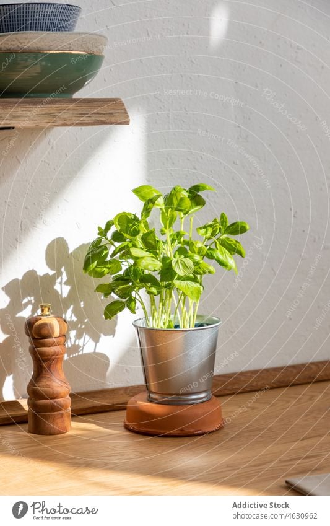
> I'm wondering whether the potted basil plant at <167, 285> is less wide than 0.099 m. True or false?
False.
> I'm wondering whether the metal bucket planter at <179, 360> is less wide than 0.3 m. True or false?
True.
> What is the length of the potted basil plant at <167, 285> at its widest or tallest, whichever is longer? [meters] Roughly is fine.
0.30 m.
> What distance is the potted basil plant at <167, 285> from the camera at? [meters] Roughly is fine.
1.58 m.
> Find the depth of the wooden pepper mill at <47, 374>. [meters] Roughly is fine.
1.59 m.
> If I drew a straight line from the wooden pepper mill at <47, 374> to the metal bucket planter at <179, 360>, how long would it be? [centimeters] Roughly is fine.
18 cm.
